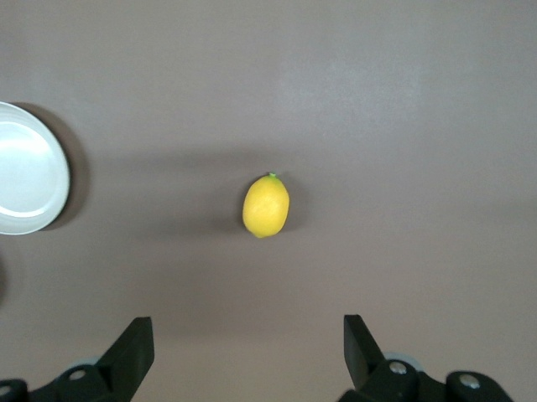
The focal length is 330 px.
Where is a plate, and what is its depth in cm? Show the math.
Pixel: (34, 167)
Edges: (34, 116), (34, 230)
Size in pixels = 230 - 116 = 114 px
Actual size ≈ 17.5 cm
Depth = focal length × actual size / size in pixels = 330 × 17.5 / 114 = 50.7 cm
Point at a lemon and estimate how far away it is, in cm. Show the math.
Pixel: (265, 208)
Edges: (261, 237), (270, 173)
Size in pixels = √((270 - 261)² + (237 - 173)²) = 65 px
Actual size ≈ 8.9 cm
Depth = focal length × actual size / size in pixels = 330 × 8.9 / 65 = 45.2 cm
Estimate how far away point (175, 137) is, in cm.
47.5
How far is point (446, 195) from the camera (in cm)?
47.2
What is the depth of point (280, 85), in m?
0.45
